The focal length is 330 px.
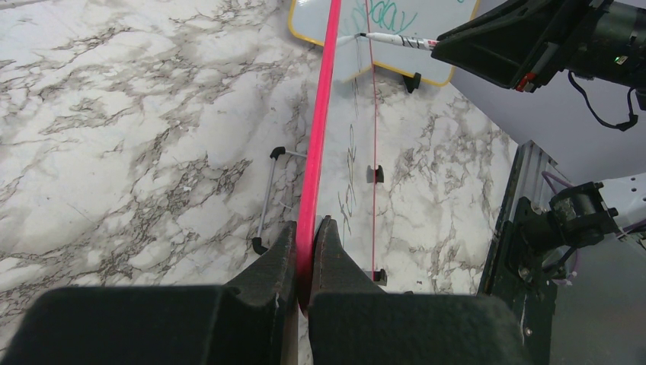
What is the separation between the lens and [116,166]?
13.82 inches

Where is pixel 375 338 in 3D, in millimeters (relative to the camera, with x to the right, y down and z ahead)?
(5, 15, 32)

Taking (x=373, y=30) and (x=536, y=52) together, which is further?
(x=373, y=30)

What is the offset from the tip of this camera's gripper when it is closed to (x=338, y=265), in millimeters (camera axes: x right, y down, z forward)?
(11, 4, -54)

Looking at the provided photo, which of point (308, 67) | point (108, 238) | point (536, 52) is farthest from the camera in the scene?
point (308, 67)

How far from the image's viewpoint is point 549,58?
0.912 feet

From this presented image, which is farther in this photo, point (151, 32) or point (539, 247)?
point (539, 247)

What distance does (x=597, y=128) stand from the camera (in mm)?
726

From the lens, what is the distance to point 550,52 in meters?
0.28

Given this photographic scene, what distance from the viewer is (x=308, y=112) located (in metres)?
0.52

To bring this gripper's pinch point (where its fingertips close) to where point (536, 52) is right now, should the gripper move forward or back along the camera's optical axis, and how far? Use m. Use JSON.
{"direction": "forward", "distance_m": 0.129}

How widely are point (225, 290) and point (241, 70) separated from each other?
50.9 centimetres

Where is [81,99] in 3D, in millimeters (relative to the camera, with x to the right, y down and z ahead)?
(-276, -98, 367)

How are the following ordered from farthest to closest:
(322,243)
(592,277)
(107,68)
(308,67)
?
(592,277)
(308,67)
(107,68)
(322,243)

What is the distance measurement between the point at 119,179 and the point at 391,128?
0.43 metres

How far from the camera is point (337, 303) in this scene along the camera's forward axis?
3.5 cm

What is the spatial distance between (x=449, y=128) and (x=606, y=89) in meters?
0.34

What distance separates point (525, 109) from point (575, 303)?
17.22 inches

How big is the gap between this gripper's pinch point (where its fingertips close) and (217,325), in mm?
115

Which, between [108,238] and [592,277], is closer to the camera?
[108,238]

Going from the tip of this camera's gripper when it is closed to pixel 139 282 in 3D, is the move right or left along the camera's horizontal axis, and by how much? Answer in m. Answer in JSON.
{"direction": "left", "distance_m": 0.171}

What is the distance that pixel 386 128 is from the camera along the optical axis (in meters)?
0.59

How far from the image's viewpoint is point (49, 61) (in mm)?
372

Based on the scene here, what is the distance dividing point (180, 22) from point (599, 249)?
0.93 m

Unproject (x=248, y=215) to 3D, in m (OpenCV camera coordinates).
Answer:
(-0.092, 0.035, 0.392)

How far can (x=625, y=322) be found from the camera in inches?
24.64

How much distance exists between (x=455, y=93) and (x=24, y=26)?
29.82 inches
